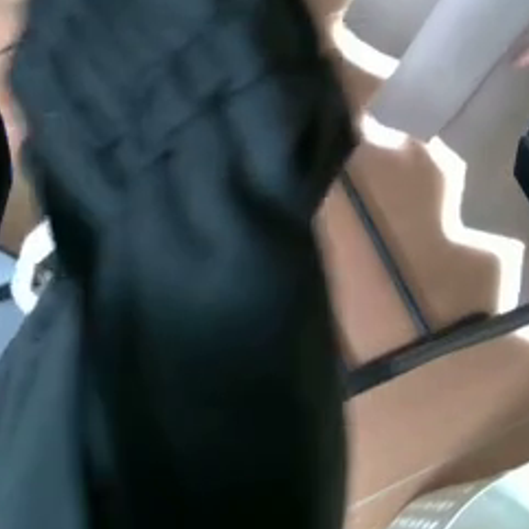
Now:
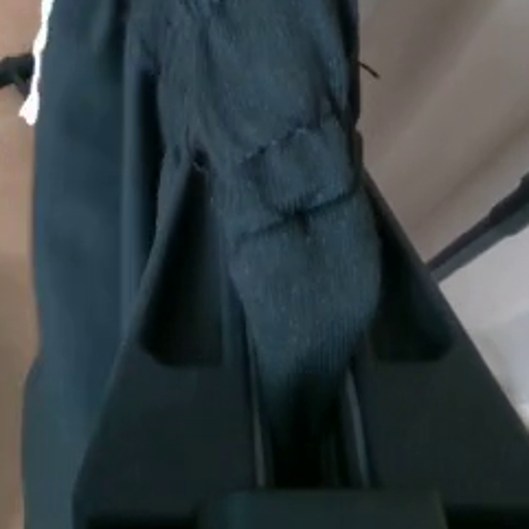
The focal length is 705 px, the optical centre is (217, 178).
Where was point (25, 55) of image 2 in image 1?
hidden
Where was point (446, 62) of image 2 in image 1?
out of view
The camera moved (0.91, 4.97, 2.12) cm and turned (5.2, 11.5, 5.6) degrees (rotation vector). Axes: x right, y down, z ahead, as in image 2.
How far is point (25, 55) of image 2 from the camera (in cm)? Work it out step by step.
Match in image 1: hidden, so can't triangulate
Depth by eye ≈ 139.7 cm
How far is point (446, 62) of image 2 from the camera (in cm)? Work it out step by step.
Match in image 1: out of view, so can't triangulate
Depth by eye ≈ 90.9 cm
